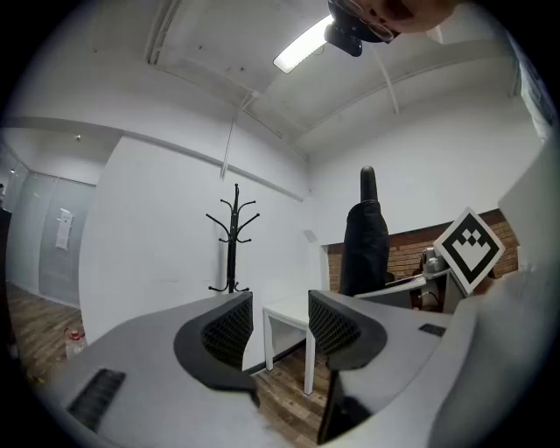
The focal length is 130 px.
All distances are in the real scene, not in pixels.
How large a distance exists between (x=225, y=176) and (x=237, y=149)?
0.426 meters

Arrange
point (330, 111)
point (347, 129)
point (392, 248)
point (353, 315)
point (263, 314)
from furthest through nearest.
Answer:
point (347, 129)
point (330, 111)
point (392, 248)
point (263, 314)
point (353, 315)

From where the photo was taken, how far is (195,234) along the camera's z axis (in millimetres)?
1023

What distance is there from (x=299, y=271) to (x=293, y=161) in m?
1.871

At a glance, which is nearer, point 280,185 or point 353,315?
point 353,315

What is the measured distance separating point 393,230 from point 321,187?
1.327 m

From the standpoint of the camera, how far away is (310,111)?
1757 mm

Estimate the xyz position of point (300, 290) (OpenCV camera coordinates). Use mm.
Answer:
(272, 940, 1750)

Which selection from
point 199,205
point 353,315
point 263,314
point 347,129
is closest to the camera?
point 353,315

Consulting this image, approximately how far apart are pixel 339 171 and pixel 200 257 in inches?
89.91

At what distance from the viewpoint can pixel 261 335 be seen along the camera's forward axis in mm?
1172

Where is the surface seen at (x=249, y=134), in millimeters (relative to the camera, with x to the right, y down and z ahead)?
(-453, -1291, 1654)

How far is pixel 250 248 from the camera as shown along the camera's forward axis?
4.491ft

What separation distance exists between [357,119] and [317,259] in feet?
8.135

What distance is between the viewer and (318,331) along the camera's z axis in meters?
0.090

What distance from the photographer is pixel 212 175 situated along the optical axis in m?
1.240

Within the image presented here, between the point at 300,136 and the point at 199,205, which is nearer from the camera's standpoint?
the point at 199,205

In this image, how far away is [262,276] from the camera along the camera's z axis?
1380 millimetres

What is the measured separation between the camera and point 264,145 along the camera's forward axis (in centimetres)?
181.8

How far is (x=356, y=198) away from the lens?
1781 mm

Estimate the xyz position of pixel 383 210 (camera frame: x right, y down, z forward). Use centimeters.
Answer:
(135.2, -18.1, 148.7)

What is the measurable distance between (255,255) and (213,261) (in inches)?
17.79

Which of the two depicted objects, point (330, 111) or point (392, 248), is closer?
point (392, 248)
